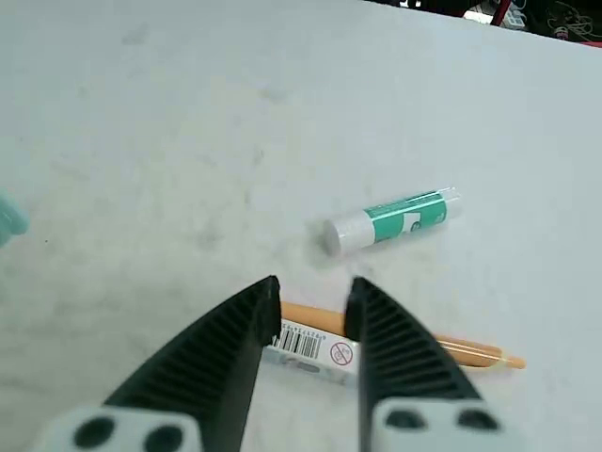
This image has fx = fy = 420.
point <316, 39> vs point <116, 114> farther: point <316, 39>
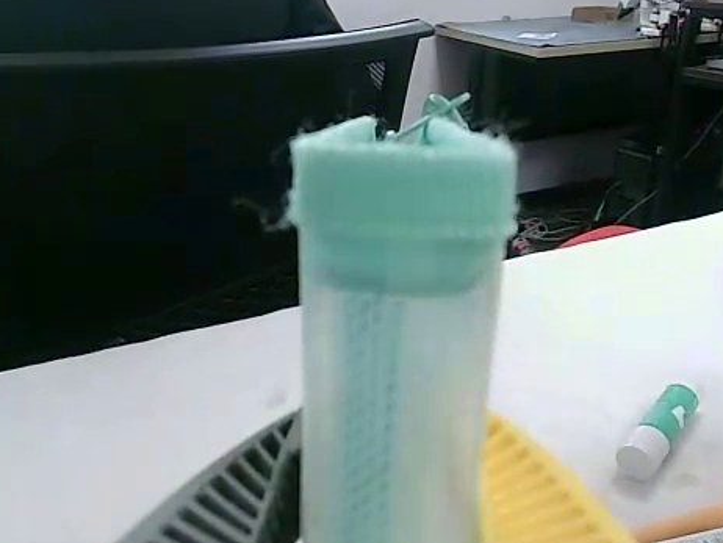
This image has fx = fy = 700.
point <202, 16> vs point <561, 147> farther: point <561, 147>
